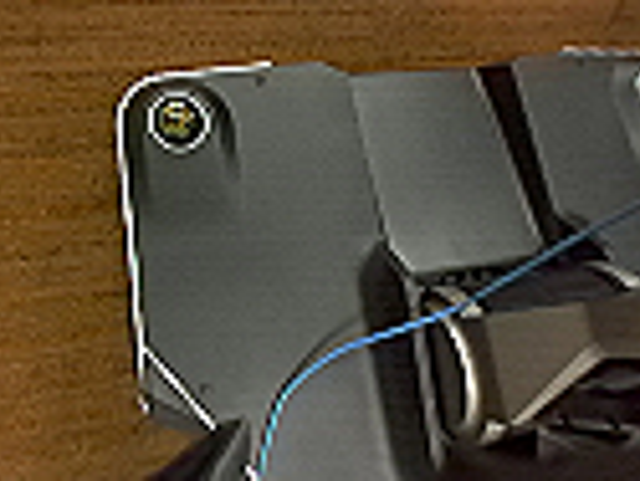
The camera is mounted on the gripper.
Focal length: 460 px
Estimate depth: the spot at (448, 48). Approx. 77.1 cm.
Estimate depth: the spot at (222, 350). Approx. 38.8 cm.
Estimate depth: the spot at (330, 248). Approx. 42.4 cm.
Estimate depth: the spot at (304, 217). Approx. 42.7 cm.
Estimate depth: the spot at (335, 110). Approx. 45.4 cm.
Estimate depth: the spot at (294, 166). Approx. 43.6 cm.
